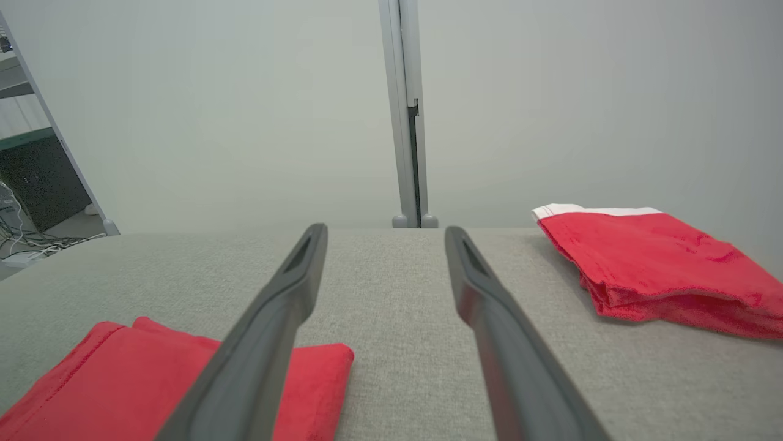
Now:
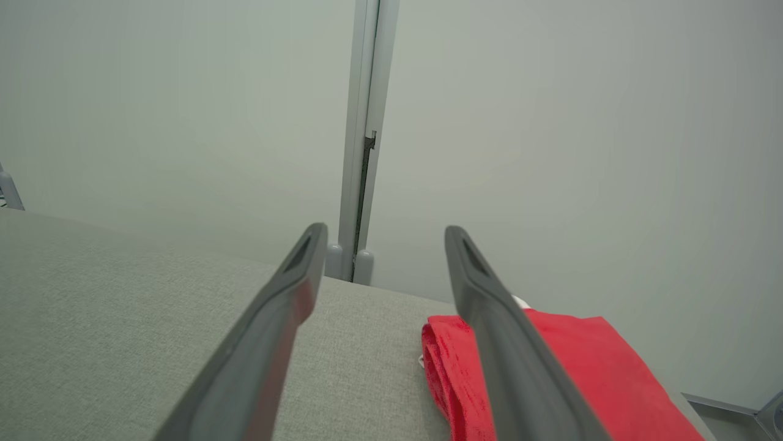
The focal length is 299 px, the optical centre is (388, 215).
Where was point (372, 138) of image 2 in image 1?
[414, 106]
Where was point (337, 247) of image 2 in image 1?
[402, 217]
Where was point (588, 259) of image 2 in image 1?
[653, 170]
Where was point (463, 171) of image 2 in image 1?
[507, 114]
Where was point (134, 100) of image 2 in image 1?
[206, 129]
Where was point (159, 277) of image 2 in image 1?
[276, 245]
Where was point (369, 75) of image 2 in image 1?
[400, 48]
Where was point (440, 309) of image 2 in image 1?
[517, 228]
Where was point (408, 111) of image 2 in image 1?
[443, 70]
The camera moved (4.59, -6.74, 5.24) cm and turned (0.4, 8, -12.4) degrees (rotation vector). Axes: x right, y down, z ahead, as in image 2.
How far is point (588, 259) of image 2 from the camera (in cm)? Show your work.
In image 1: (653, 170)
Lens distortion: too large to triangulate
Depth ≈ 59.2 cm
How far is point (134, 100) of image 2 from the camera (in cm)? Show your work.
In image 1: (206, 129)
Lens distortion: too large to triangulate
Depth ≈ 61.4 cm
